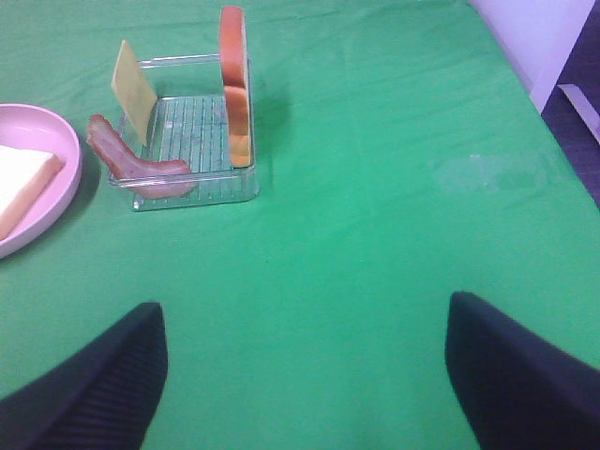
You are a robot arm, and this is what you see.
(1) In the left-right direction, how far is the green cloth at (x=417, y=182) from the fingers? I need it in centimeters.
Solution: Approximately 12.5 cm right.
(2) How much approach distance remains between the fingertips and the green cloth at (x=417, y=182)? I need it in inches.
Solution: I'd say 13.6 in.
